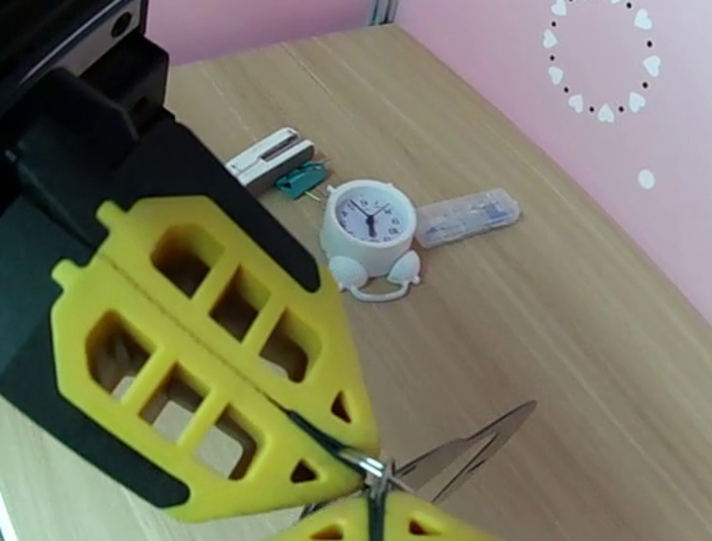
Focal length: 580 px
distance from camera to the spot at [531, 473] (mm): 437
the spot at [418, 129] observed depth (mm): 691
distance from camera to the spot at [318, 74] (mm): 730
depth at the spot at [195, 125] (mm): 628
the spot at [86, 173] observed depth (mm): 81
